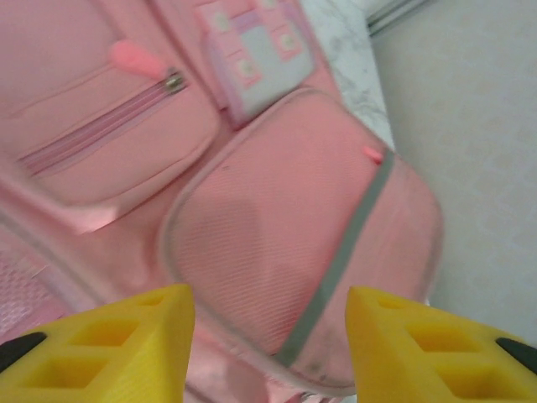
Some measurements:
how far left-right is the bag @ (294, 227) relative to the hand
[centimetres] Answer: Right: 1.4 centimeters.
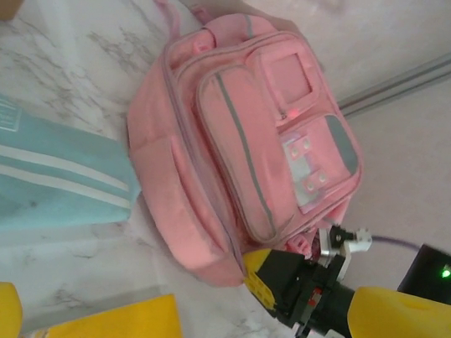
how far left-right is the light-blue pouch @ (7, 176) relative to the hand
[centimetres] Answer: Left: 10.7 centimeters.
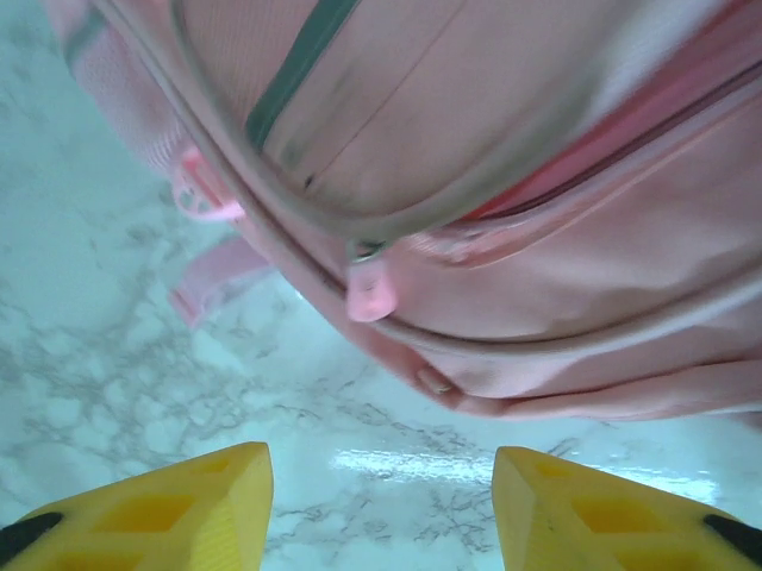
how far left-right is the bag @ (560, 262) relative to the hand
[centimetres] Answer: Right: 4.2 centimeters.
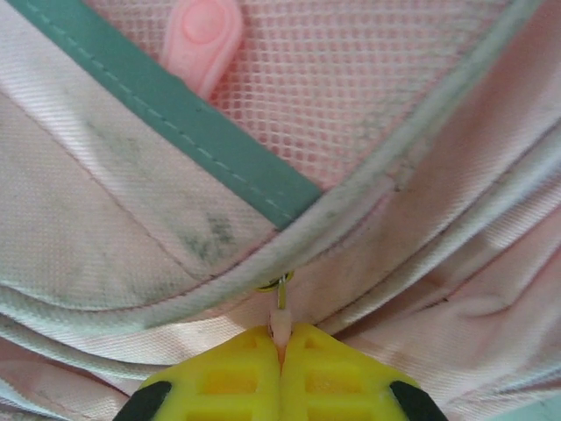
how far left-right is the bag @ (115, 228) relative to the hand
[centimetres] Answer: Left: 3.8 centimeters.
